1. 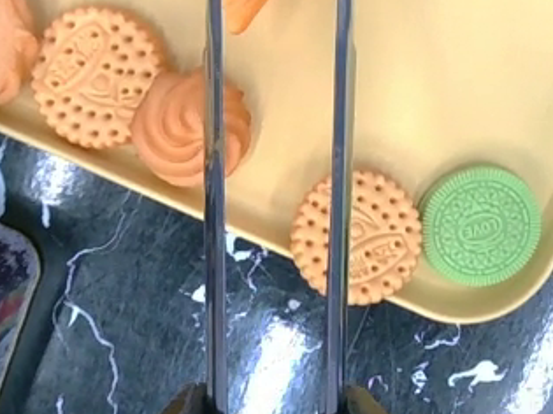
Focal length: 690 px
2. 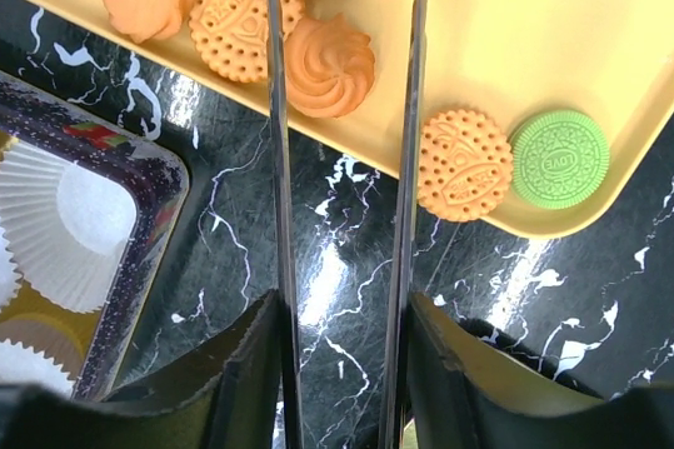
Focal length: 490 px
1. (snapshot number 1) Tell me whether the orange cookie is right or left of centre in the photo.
left
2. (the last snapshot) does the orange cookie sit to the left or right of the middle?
right
